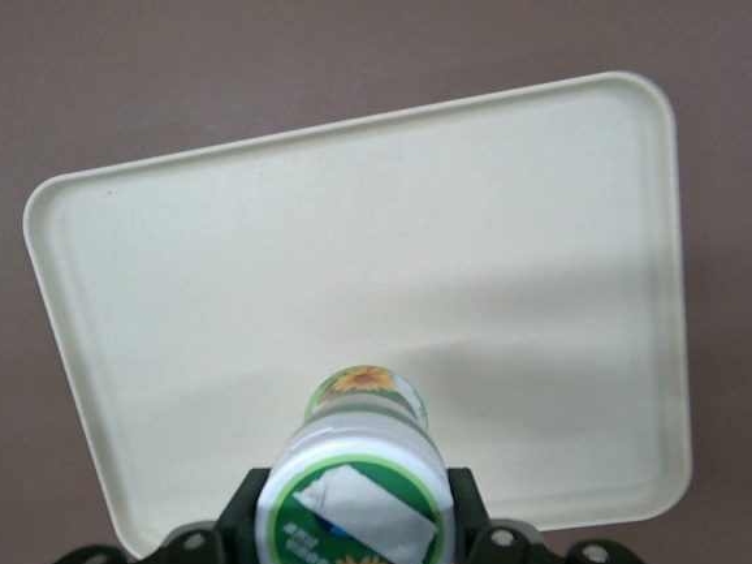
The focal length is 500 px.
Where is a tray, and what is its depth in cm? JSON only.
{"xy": [475, 246], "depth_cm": 29.7}
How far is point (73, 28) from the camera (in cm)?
28.9
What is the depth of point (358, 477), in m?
0.126
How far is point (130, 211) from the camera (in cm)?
30.7
